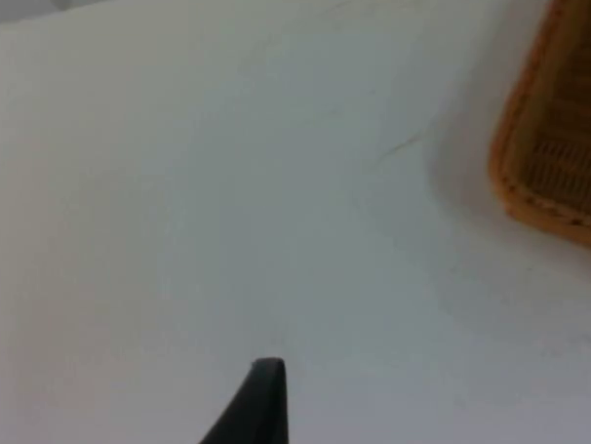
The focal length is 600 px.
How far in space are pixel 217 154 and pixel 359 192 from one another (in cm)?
11.4

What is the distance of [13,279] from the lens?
439 mm

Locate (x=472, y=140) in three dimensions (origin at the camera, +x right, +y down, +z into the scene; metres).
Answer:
(0.136, -0.063, 0.460)

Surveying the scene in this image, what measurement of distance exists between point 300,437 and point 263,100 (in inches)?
10.12

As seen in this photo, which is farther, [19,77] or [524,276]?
[19,77]

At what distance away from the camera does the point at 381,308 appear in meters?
0.418

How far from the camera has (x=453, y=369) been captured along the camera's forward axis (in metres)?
0.402

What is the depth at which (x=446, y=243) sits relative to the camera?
0.432 metres

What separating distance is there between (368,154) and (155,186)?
0.540 feet

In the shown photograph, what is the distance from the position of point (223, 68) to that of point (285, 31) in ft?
0.200

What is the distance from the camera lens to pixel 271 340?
41.4 cm

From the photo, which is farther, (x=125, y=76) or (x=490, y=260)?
(x=125, y=76)

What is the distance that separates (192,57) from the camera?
49.9cm

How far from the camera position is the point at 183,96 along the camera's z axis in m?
0.486

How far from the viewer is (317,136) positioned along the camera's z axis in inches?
18.42

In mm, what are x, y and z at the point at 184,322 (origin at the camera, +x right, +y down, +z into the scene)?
(-78, 71, 422)

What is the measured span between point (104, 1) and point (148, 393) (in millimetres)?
333

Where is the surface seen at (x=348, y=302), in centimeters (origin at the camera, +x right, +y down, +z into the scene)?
(3.8, 5.7, 42.1)

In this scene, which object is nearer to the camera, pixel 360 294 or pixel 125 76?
pixel 360 294

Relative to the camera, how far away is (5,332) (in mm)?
426

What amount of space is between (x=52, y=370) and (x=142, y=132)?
18.9cm
